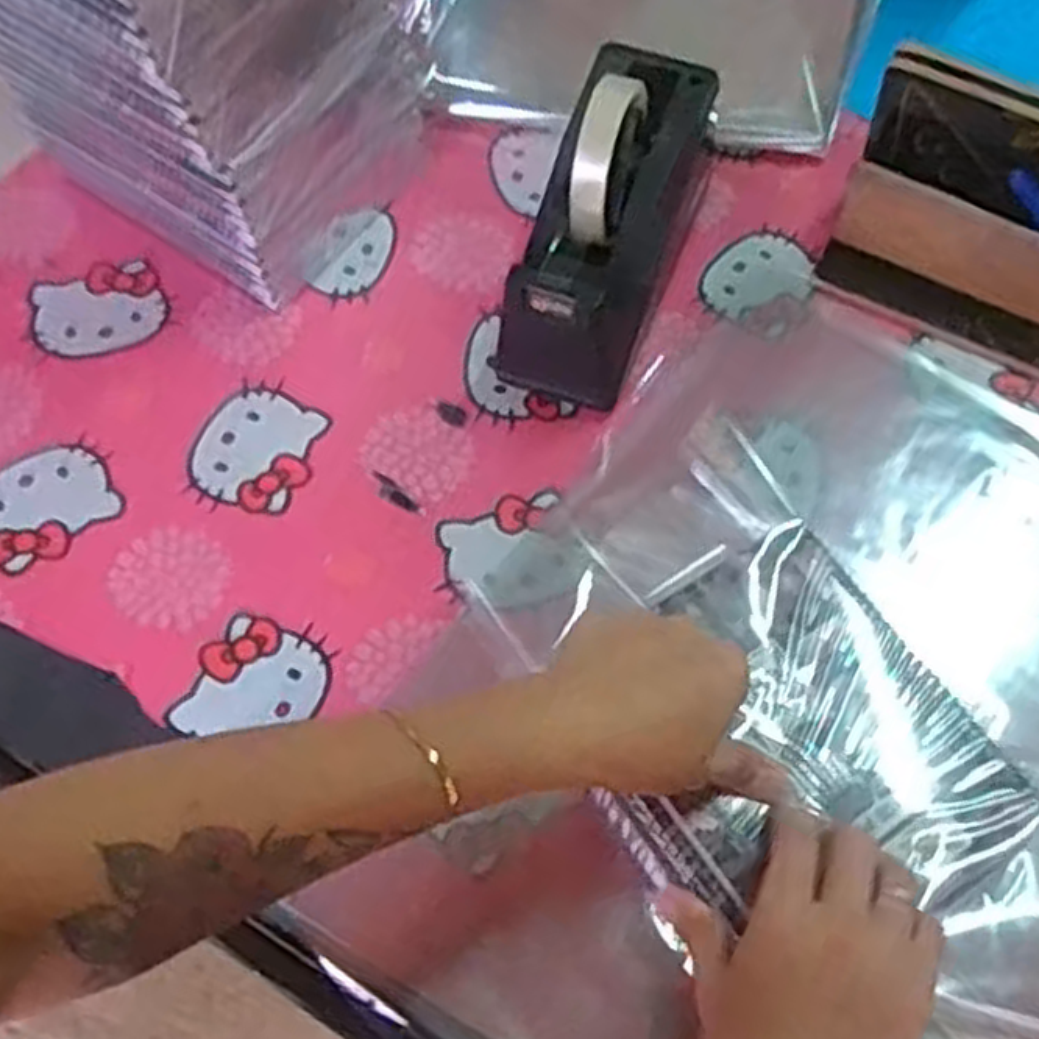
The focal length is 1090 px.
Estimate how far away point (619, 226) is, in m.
0.604
